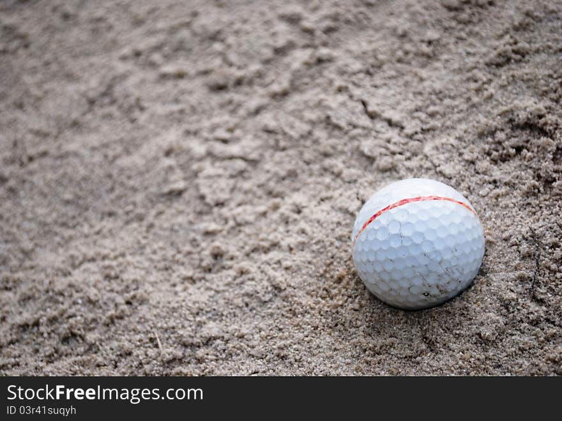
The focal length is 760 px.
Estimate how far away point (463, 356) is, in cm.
24.6
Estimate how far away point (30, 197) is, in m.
0.32
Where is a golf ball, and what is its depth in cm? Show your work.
Pixel: (417, 243)
Edge pixels: (355, 264), (479, 223)
Span in pixels = sqrt((479 - 355)^2 + (264 - 223)^2) = 131 px
Physical span: about 4.2 cm
Distance from the camera = focal length * physical span / span in pixels = 760 * 4.2 / 131 = 24.4 cm
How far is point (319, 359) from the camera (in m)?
0.26
